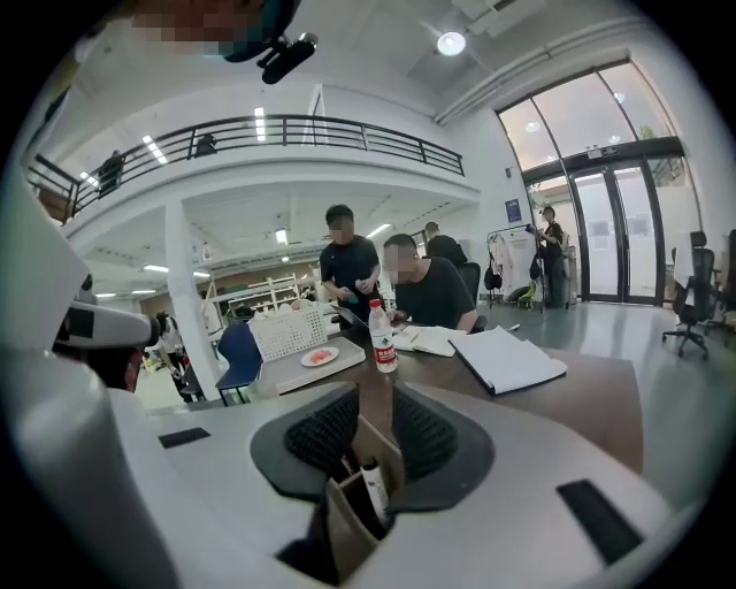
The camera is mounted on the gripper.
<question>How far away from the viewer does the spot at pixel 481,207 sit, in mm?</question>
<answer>3408 millimeters</answer>
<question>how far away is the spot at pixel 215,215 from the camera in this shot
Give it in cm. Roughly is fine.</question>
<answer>229 centimeters</answer>
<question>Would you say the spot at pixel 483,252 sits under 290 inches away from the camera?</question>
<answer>yes</answer>
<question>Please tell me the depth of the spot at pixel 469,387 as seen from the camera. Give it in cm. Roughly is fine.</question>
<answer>37 centimeters</answer>
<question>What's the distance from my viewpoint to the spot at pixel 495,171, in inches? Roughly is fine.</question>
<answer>113 inches</answer>
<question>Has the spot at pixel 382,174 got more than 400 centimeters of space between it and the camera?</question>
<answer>no</answer>
